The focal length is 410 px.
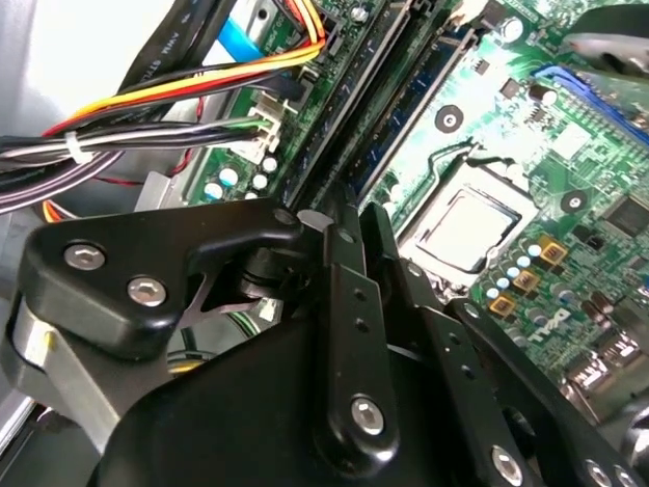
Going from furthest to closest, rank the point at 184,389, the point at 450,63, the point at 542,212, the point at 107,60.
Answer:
the point at 542,212 → the point at 107,60 → the point at 450,63 → the point at 184,389

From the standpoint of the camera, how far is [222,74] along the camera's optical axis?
115 millimetres

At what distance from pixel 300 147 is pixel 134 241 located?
95mm

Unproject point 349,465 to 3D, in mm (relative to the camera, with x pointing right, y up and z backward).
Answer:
(4, -34, -62)

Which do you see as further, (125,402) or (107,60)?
(107,60)

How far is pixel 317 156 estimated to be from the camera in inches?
5.95

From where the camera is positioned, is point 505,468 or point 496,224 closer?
point 505,468

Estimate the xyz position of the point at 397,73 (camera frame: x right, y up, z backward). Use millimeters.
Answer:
(28, 65, -157)

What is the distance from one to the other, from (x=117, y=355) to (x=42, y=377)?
0.065ft

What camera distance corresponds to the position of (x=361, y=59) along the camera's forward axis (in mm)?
145

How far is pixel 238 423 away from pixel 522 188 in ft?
0.55

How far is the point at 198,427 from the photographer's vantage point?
6.0 cm

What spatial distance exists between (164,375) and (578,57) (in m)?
0.17

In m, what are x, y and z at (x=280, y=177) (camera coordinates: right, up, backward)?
(-0.018, 0.028, -0.173)

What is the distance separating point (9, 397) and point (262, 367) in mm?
148

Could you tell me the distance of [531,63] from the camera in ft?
0.52

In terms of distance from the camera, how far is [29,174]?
0.12 m

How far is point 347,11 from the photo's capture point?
0.14m

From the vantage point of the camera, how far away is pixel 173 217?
96mm

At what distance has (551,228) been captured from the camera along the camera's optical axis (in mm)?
197

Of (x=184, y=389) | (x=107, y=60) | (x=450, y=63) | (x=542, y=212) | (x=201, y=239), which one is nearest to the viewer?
(x=184, y=389)

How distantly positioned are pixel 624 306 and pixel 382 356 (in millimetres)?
207

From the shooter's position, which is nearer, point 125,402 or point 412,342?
point 125,402
